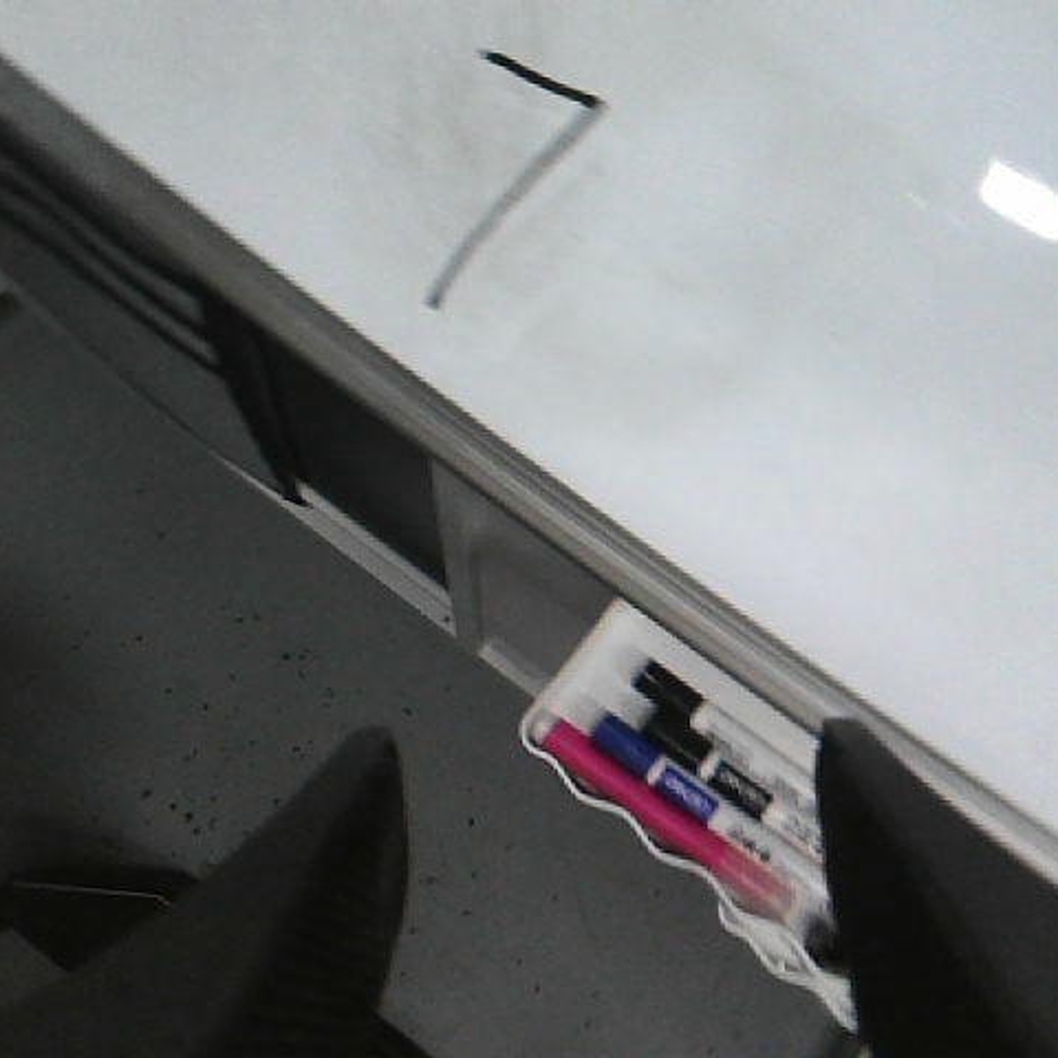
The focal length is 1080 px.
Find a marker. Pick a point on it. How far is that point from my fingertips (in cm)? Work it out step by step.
Where the fingertips would meet: pixel (627, 798), depth ≈ 11.7 cm
Marker: pixel (679, 832), depth ≈ 45.5 cm
Ahead = object depth - fingertip depth = 45.5 - 11.7 = 33.8 cm
Right of the fingertips ≈ 2.4 cm
Down from the fingertips ≈ 10.6 cm
Straight-line distance = √(ahead² + right² + down²) = √(33.8² + 2.4² + 10.6²) = 35.5 cm
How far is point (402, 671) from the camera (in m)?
1.15
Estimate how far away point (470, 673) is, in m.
1.16
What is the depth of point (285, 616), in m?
1.17
